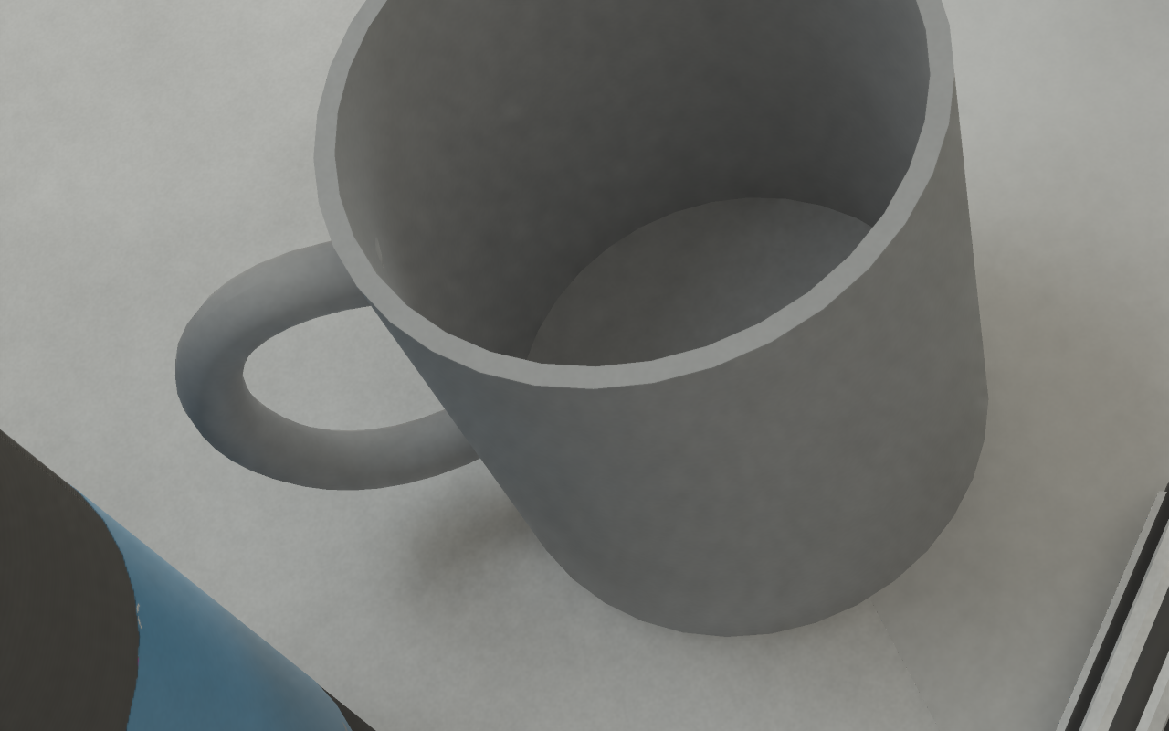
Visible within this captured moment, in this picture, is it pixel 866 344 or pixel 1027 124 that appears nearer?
pixel 866 344

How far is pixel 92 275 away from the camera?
14.61 inches

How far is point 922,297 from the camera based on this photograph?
0.241 m

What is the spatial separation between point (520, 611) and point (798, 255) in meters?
0.080

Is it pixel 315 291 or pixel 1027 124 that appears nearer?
pixel 315 291

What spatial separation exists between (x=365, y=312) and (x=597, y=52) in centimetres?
8.2

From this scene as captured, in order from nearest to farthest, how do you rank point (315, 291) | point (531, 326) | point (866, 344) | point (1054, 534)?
point (866, 344), point (315, 291), point (1054, 534), point (531, 326)

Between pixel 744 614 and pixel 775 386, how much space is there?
7.6cm

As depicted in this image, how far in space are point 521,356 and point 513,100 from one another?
0.182 feet

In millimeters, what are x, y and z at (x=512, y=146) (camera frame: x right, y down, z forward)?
(-12, -36, 301)

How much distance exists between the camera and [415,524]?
32.9 centimetres

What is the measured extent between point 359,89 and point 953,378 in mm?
96

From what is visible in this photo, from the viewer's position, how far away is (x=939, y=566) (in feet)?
0.993

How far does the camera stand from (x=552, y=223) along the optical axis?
12.71 inches

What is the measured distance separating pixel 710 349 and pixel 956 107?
4.7 cm

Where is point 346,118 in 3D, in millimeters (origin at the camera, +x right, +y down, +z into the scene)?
(-33, -34, 253)

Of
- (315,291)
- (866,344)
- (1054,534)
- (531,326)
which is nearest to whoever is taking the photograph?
(866,344)

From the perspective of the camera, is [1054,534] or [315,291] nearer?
[315,291]

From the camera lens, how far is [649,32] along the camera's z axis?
0.293m

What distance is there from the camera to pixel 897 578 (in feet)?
0.995

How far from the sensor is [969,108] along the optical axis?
340mm

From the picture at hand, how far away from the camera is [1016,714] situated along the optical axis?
0.289 metres

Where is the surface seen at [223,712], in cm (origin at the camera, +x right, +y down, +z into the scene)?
(-4.3, 4.1, 21.9)
